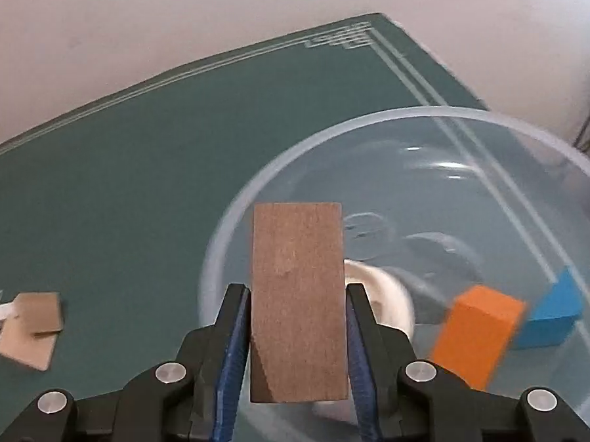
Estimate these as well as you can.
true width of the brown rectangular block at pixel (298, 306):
1 in
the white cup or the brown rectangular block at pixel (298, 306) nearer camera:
the brown rectangular block
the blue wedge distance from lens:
6 in
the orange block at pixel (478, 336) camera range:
6 in
